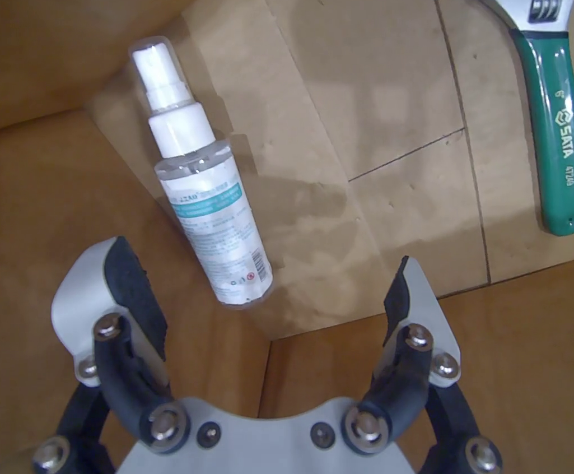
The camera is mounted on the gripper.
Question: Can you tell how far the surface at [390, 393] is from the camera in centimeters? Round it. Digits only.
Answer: 7

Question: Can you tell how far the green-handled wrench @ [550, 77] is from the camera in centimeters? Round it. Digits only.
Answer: 11

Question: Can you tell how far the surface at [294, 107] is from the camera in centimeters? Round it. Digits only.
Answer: 14

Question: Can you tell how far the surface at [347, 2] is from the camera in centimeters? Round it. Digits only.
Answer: 11

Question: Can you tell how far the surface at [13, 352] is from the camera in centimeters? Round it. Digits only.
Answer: 8

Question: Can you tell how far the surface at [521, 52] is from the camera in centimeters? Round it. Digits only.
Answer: 11

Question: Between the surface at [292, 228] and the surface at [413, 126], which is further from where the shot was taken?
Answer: surface at [292, 228]

